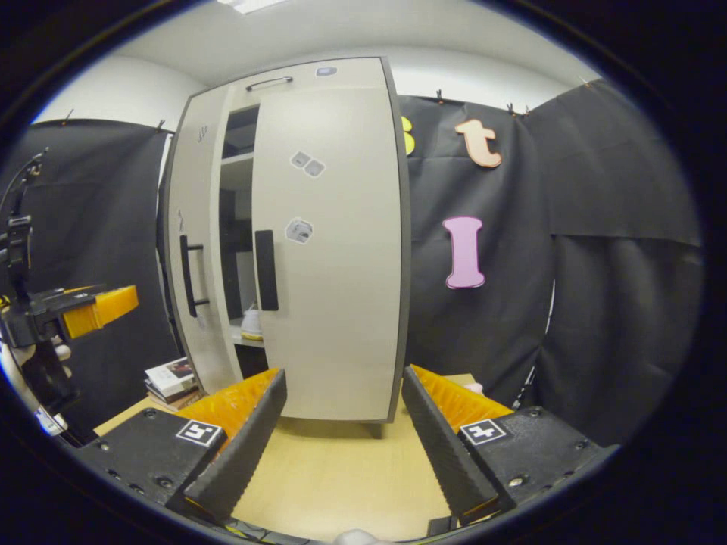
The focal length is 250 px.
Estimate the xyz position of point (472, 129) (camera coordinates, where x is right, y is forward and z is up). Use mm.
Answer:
(519, 834, 739)

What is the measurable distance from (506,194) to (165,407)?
1.598 meters

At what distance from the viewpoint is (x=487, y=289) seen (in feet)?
3.035

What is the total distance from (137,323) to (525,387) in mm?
2204

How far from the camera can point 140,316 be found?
0.904 m

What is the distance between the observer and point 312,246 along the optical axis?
39.1cm

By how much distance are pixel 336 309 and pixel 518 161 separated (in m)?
1.094

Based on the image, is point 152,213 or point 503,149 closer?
point 503,149

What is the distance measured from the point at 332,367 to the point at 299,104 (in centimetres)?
58.5

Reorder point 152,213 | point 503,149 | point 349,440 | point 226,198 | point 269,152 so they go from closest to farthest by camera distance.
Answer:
point 269,152 < point 349,440 < point 226,198 < point 503,149 < point 152,213

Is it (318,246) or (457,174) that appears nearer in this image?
(318,246)

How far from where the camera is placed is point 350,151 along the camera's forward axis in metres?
0.365

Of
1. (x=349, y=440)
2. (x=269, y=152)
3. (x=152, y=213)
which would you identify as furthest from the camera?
(x=152, y=213)

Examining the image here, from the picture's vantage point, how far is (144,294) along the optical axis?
37.31 inches

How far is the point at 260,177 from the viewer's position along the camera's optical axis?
366 millimetres

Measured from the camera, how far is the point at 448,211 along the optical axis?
0.905 meters

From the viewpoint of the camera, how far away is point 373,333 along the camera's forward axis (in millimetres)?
421

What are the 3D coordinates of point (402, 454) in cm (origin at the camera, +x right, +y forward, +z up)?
(11.3, 43.0, -50.6)

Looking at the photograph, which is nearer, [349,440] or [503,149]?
[349,440]

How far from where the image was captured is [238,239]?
70.7 cm

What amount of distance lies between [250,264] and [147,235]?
93.4cm

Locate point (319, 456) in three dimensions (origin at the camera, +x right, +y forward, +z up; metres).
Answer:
(-0.093, 0.418, -0.510)

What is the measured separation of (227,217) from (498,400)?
1568mm
